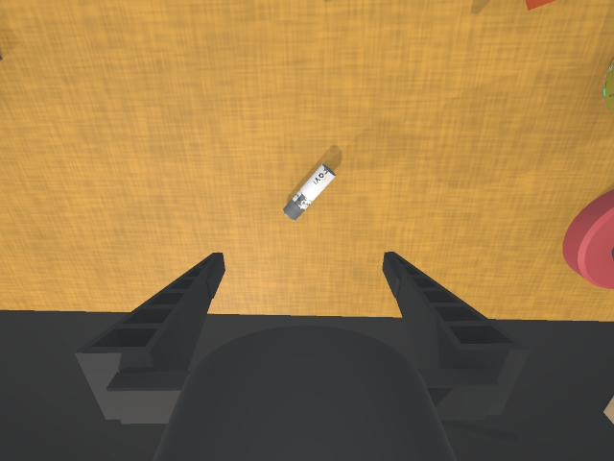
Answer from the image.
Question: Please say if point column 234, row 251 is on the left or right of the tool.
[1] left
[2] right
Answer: 1

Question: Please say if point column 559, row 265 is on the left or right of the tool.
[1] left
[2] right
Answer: 2

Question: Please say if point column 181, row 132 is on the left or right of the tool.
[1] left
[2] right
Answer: 1

